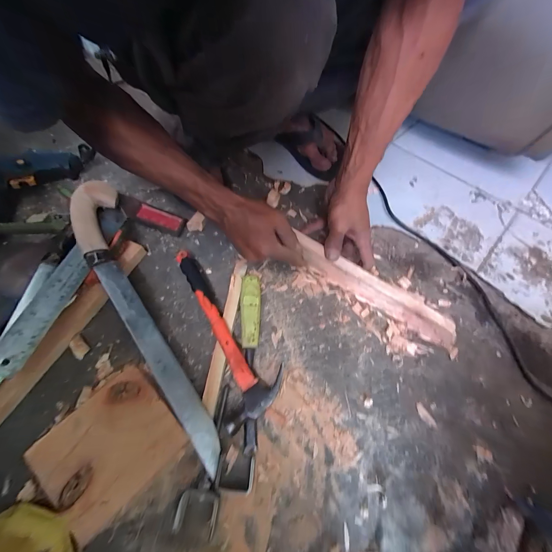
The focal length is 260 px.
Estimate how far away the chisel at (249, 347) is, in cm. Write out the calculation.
Endpoints: (250, 272), (250, 452)
True size ≈ 25.0 cm
Size in the image = 452 - 272 = 180 px
Depth = focal length · true size / size in the image = 260 · 25.0 / 180 = 36.1 cm
